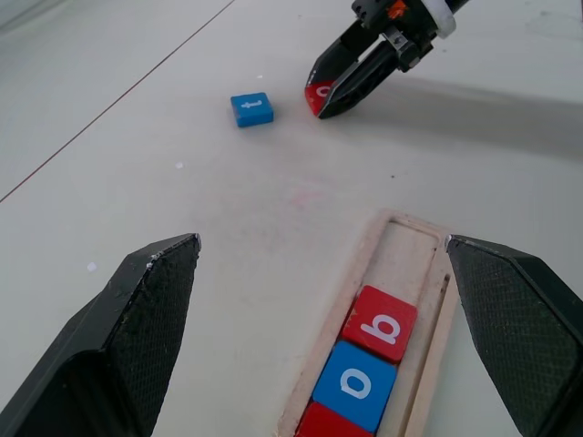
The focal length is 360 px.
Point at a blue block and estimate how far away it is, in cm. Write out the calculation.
Location: (355, 382)
Opposite edges: (323, 369), (387, 401)
Apparent size = √((387 - 323)² + (401 - 369)²) = 72 px
Actual size ≈ 3.1 cm
Distance = focal length · actual size / apparent size = 360 · 3.1 / 72 = 15.5 cm
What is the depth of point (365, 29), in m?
0.270
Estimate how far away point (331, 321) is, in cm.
18.7
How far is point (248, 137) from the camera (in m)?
0.275
